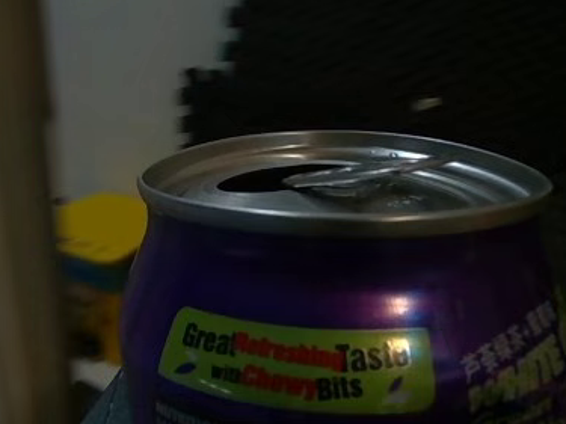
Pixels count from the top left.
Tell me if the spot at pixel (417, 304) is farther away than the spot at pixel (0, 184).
no
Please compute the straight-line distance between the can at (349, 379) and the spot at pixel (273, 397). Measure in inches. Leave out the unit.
0.3
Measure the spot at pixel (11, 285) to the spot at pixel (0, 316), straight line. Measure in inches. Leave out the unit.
0.8
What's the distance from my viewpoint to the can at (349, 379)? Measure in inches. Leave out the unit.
2.1
